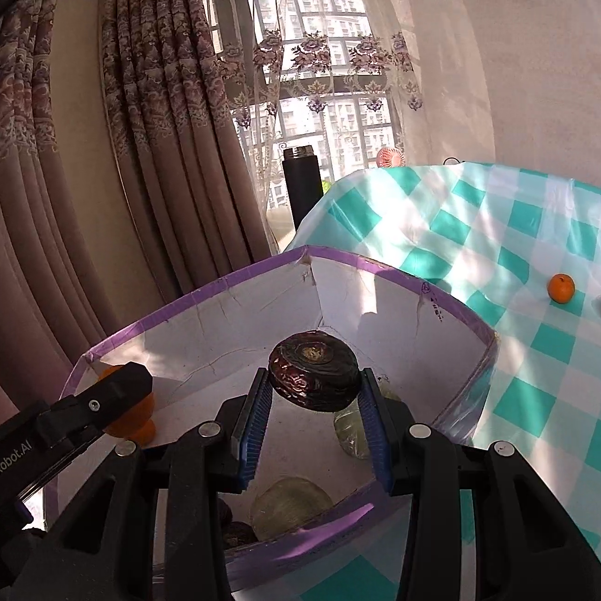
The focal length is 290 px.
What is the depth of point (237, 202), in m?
0.759
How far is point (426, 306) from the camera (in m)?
0.216
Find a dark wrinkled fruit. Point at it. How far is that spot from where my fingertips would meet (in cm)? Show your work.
Where the fingertips would meet: pixel (317, 384), depth ≈ 12.9 cm
Dark wrinkled fruit: pixel (314, 377), depth ≈ 10.7 cm
Ahead = object depth − fingertip depth = 10.7 − 12.9 = -2.2 cm
Right of the fingertips ≈ -0.1 cm
Down from the fingertips ≈ -0.9 cm
Distance = √(ahead² + right² + down²) = √((-2.2)² + (-0.1)² + (-0.9)²) = 2.4 cm
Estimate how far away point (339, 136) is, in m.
1.135
